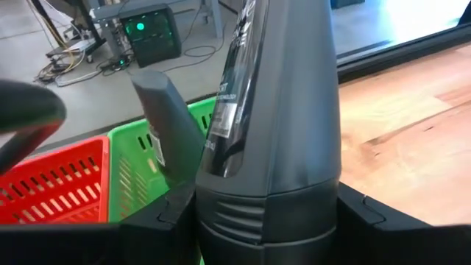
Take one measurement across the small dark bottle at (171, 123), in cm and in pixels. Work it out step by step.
Physical span ≈ 2.5 cm
Endpoints: (150, 130), (192, 117)
Apparent span = √((192 - 150)² + (130 - 117)²) = 44 px
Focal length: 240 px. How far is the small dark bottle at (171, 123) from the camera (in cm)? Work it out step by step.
Distance from the camera = focal length · physical span / apparent span = 240 · 2.5 / 44 = 13.6 cm
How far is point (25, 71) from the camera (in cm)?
279.5
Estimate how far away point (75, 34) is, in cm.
324.2
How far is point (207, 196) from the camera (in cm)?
6.9
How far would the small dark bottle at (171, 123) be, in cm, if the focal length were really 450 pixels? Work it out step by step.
Distance from the camera = focal length · physical span / apparent span = 450 · 2.5 / 44 = 25.6 cm
